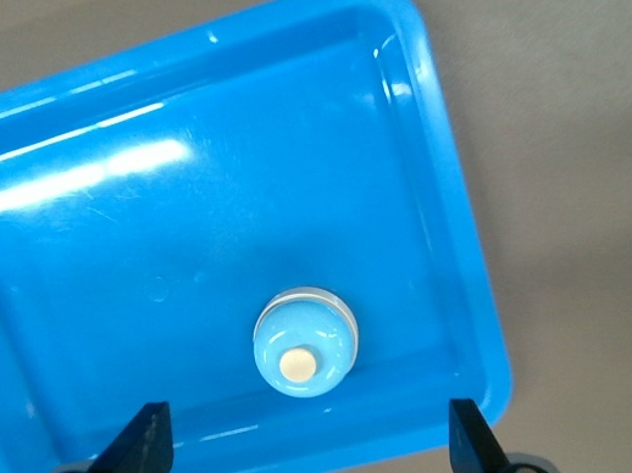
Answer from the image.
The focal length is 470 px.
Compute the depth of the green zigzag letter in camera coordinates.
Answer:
no green zigzag letter in this image
Point to the cream button.
Answer:
column 301, row 355
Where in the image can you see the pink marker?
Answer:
not in view
